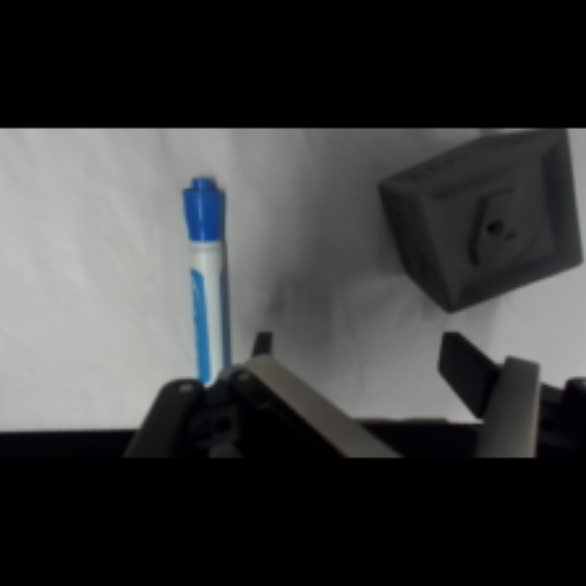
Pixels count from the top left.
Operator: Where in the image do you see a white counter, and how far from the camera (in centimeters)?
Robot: column 92, row 262, 17 centimeters
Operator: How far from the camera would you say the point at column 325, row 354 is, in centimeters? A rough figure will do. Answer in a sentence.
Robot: It's 20 centimeters away.
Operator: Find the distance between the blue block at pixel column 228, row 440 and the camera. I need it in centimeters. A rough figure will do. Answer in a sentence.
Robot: I can't answer that: there isn't a blue block in the photo.
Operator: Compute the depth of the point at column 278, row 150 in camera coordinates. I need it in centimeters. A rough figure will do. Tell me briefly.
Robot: Somewhere near 15 centimeters.
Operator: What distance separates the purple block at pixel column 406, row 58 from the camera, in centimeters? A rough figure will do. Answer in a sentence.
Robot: I can't find the purple block in this picture.
